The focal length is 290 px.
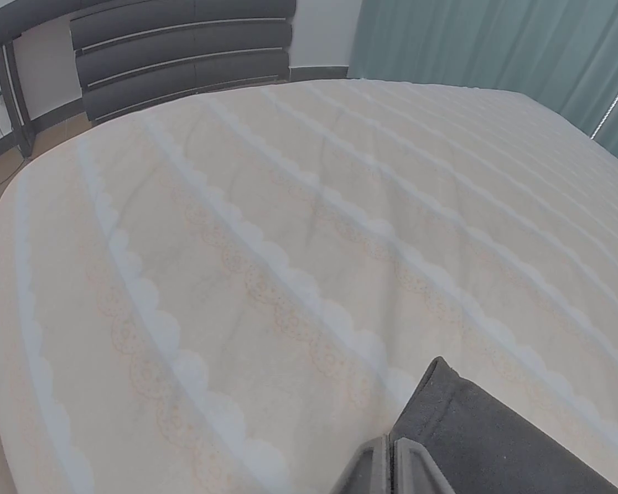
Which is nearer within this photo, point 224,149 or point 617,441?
point 617,441

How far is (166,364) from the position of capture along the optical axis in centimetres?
13.6

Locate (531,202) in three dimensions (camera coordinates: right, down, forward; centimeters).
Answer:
(25.5, -6.5, 27.4)

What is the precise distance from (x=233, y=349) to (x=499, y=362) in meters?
0.154

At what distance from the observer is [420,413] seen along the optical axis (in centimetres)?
11.3

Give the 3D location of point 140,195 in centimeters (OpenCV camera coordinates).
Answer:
(-13.6, -4.4, 22.8)

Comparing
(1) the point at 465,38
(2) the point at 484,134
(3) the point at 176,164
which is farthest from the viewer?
(1) the point at 465,38

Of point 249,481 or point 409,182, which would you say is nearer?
point 249,481

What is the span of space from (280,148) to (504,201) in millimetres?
241

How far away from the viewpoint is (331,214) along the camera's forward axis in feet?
0.725

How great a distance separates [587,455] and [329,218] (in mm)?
243

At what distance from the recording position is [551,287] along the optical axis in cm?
18.1

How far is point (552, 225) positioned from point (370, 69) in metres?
2.068

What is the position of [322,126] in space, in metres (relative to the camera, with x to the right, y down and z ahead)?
(0.011, -0.142, 0.337)

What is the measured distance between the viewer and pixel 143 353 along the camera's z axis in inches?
5.48

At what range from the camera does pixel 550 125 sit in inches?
24.68

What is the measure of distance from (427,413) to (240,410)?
89 mm

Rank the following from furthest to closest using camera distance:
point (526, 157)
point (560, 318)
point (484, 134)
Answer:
point (484, 134)
point (526, 157)
point (560, 318)

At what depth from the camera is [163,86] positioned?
1.447m

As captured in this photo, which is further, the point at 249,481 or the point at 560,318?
the point at 560,318

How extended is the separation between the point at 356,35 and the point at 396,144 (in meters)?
2.074

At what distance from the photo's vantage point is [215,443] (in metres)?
0.111

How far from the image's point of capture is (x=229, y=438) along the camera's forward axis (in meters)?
0.112
